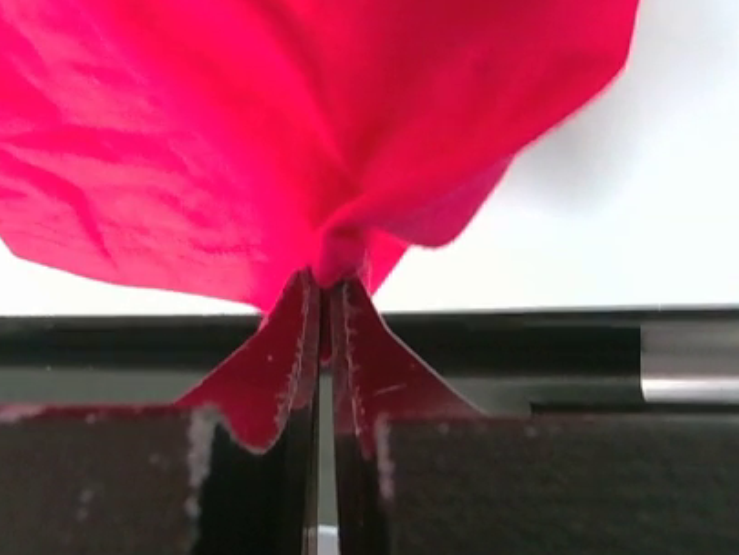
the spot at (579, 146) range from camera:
6.7in.
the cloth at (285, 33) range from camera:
5.8in.
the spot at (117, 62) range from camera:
6.2in.
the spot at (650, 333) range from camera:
8.2in.
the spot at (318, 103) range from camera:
6.0in.
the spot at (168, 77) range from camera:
6.1in.
